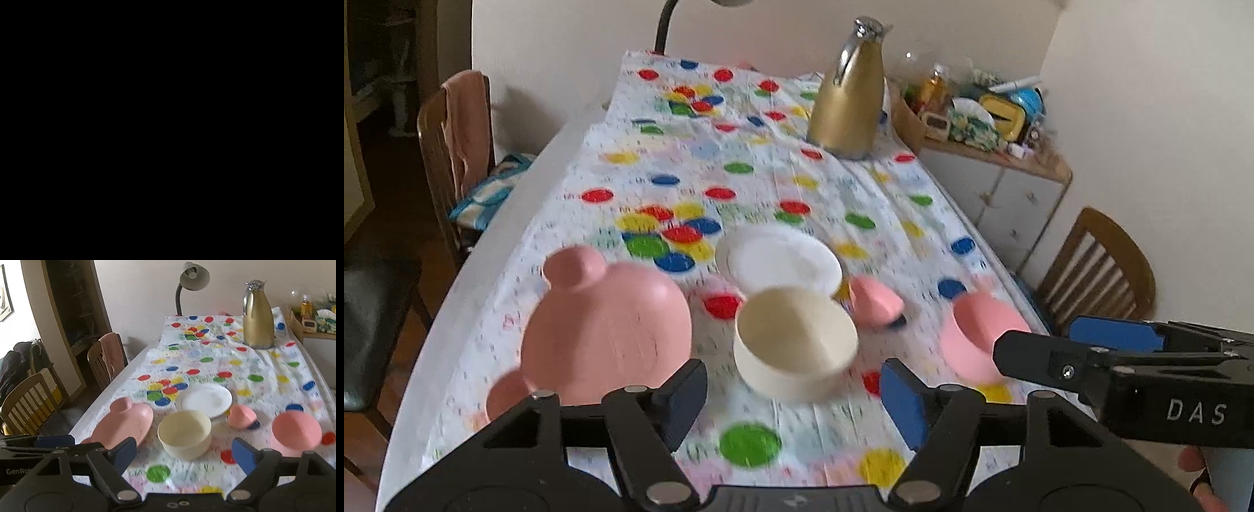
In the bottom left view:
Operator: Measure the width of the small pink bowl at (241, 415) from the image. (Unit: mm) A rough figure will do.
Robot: 63
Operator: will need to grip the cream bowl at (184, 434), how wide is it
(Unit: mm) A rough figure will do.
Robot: 112
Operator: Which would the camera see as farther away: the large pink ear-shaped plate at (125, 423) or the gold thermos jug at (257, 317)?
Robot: gold thermos jug
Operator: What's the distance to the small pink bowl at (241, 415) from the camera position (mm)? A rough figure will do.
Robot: 463
